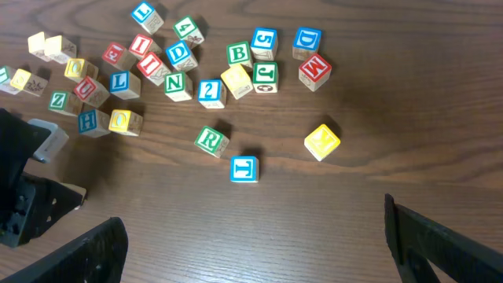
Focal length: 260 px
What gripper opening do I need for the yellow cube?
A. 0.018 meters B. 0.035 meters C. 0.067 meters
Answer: B. 0.035 meters
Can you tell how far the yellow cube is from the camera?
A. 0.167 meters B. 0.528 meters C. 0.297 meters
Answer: C. 0.297 meters
